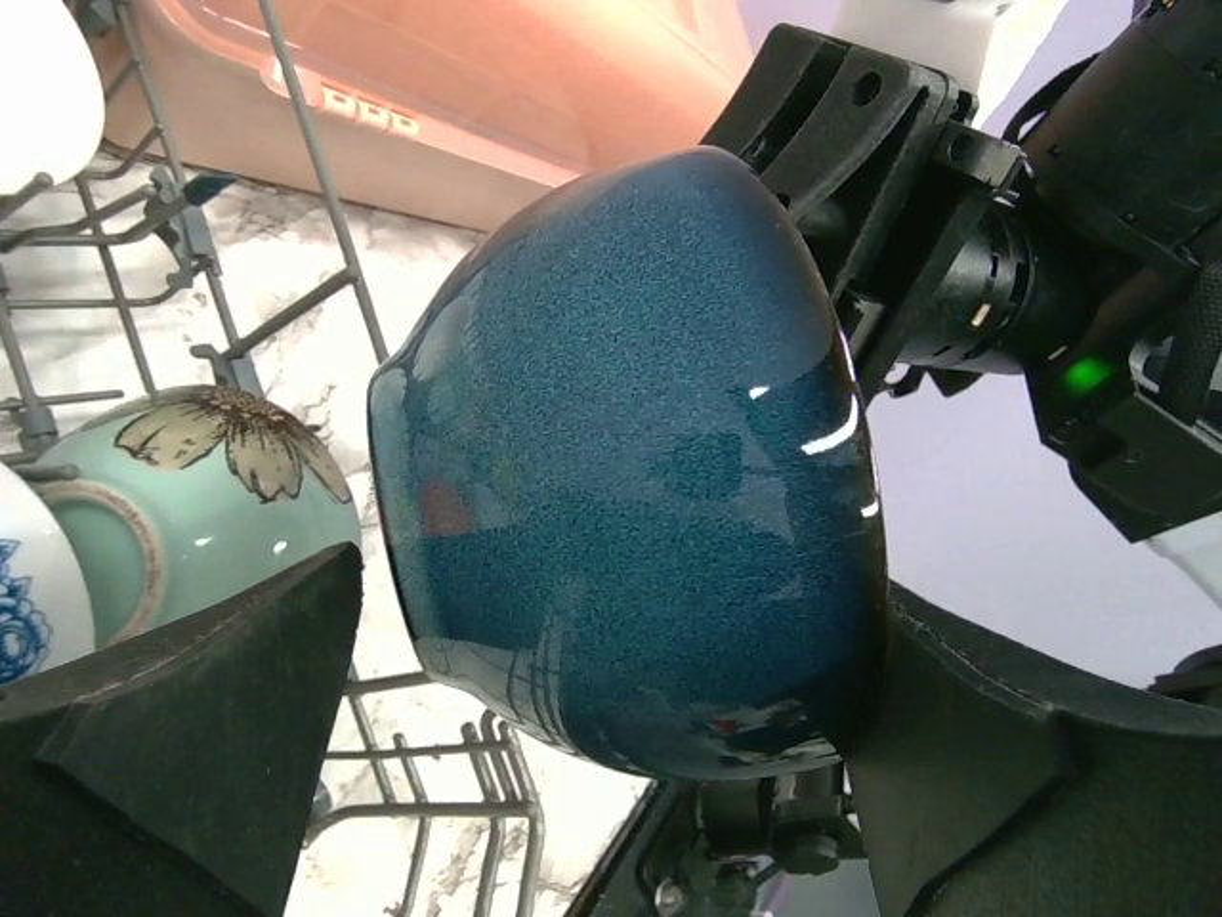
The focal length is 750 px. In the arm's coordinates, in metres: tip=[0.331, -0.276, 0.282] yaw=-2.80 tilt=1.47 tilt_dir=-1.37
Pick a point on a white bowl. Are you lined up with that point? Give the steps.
White bowl: pixel (44, 597)
Going straight down, the gripper lands at: (68, 728)
Gap right in the image ~ -0.053 m
Gap up in the image ~ 0.009 m
Image right, in the arm's axes = (cos(yaw), sin(yaw)) = (cos(-2.80), sin(-2.80)) = (-0.942, -0.335)
Image up, in the arm's axes = (-sin(yaw), cos(yaw)) = (0.335, -0.942)
Move = gap right * image right + gap up * image up = -0.053 * (-0.942, -0.335) + 0.009 * (0.335, -0.942) = (0.053, 0.009) m
New position = tip + move = (0.331, -0.276) + (0.053, 0.009) = (0.384, -0.267) m
Distance to move = sqrt(0.053**2 + 0.009**2) = 0.054 m
Lined up (within 0.02 m)? 0.054 >= 0.02, so no
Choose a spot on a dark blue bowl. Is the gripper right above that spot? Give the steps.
Dark blue bowl: pixel (621, 440)
Going straight down, the gripper lands at: (68, 728)
Gap right in the image ~ -0.038 m (measured in the arm's xy plane; from this camera angle, the point appears right of the landing spot)
Gap up in the image ~ -0.006 m (measured in the arm's xy plane; from this camera angle, the point appears above the landing spot)
Image right, in the arm's axes = (cos(yaw), sin(yaw)) = (cos(-2.80), sin(-2.80)) = (-0.942, -0.335)
Image up, in the arm's axes = (-sin(yaw), cos(yaw)) = (0.335, -0.942)
Move = gap right * image right + gap up * image up = -0.038 * (-0.942, -0.335) + (-0.006) * (0.335, -0.942) = (0.034, 0.018) m
New position = tip + move = (0.331, -0.276) + (0.034, 0.018) = (0.365, -0.258) m
Distance to move = sqrt(0.034**2 + 0.018**2) = 0.038 m
Lined up (within 0.02 m)? 0.038 >= 0.02, so no
